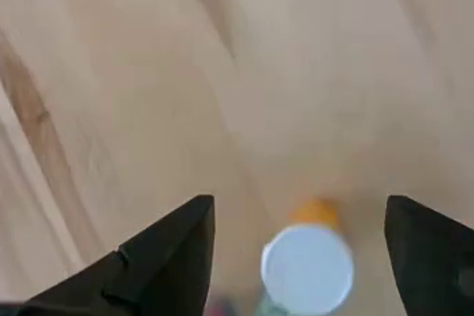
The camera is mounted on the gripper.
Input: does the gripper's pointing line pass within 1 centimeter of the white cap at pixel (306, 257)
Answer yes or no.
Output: No.
